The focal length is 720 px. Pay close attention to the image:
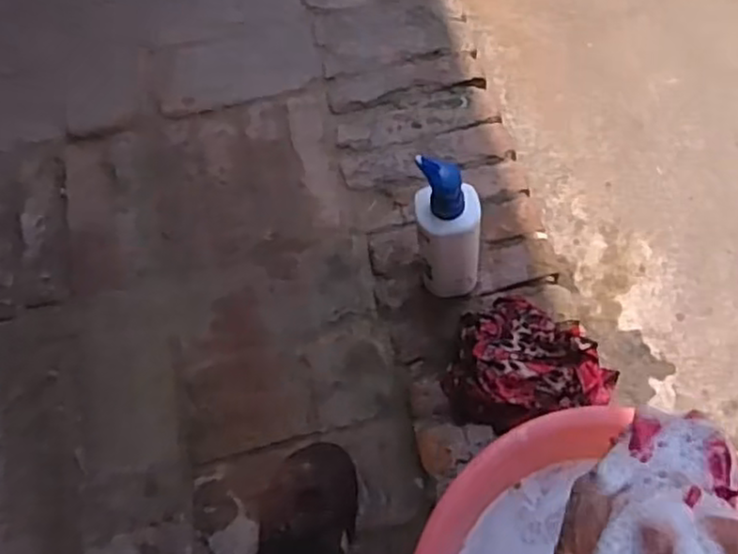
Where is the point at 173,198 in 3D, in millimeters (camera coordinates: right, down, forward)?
(-253, -108, 978)

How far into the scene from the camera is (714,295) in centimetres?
92.4

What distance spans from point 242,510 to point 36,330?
34.6 cm

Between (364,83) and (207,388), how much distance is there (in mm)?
465

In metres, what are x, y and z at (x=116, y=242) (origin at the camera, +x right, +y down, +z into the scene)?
(-0.316, -0.048, 0.957)

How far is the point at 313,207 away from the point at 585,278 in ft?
1.228

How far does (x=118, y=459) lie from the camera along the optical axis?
85.8 cm

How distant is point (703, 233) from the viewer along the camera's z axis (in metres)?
0.970

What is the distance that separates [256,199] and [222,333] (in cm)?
18.4

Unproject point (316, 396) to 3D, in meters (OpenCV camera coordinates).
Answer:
(-0.055, 0.134, 0.853)

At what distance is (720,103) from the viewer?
102.7 cm

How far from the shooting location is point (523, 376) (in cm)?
76.6

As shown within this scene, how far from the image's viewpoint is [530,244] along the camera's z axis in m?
0.889

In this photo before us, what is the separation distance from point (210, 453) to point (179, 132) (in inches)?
17.31

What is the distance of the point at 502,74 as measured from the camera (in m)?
1.075

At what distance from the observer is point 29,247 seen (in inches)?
38.05

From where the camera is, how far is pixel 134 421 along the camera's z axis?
87.2 cm

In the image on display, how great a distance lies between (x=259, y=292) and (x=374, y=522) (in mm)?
303
